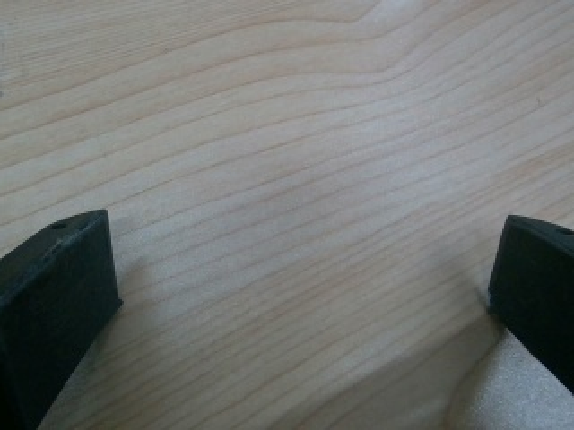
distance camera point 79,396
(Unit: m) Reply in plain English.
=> Measured from the camera, point 79,396 is 0.085 m away.
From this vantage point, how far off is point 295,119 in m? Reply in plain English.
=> The range from the camera to point 295,119 is 0.121 m.
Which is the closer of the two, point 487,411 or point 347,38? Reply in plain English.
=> Depth-wise, of point 487,411 and point 347,38, the nearer is point 487,411.
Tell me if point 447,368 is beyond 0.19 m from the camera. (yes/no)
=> No
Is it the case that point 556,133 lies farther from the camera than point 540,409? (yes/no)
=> Yes
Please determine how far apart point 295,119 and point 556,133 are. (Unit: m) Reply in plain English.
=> The distance from point 295,119 to point 556,133 is 0.081 m.
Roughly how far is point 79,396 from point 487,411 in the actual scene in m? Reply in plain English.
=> The segment joining point 79,396 and point 487,411 has a length of 0.092 m.
